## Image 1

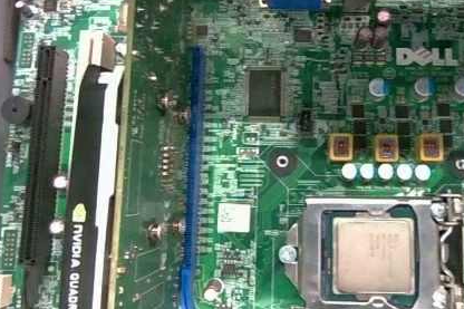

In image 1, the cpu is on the right.
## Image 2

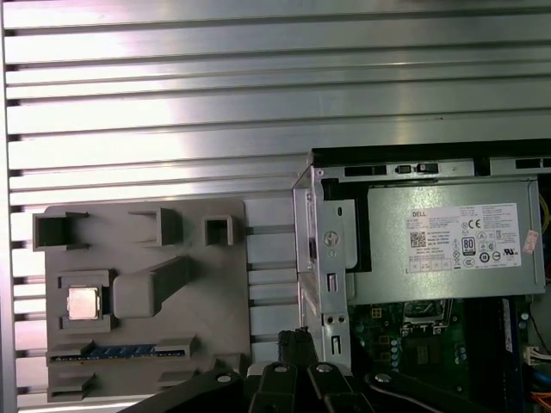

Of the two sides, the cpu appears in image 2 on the left.
